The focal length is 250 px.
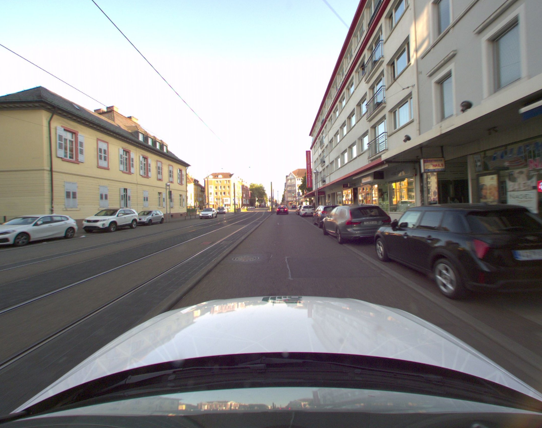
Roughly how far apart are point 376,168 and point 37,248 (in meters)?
17.0

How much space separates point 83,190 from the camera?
21.0 meters

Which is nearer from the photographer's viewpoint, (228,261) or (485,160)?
(228,261)

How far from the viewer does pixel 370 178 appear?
14.7 m

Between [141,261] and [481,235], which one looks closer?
[481,235]

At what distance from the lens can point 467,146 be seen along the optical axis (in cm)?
825

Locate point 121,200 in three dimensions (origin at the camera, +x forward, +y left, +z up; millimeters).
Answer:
(25709, 15236, 1378)

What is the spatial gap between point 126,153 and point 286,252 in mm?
26111

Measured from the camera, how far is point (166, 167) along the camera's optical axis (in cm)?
3578

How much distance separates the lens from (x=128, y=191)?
1061 inches

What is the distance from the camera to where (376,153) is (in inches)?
658

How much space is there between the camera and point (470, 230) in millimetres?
3569

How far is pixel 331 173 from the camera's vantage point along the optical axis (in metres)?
31.7

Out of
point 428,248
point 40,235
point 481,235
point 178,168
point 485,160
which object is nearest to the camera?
point 481,235

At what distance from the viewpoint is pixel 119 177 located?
1001 inches

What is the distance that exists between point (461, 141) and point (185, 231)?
46.8ft

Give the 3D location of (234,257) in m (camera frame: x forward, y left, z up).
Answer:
(7.43, 1.05, -1.27)

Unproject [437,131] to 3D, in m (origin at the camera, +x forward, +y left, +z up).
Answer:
(7.07, -5.01, 2.44)

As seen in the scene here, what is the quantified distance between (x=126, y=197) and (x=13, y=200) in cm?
955

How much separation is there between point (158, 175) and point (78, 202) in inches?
532

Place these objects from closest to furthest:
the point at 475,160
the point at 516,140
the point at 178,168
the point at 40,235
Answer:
the point at 516,140
the point at 475,160
the point at 40,235
the point at 178,168

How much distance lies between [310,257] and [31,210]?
20.8 m
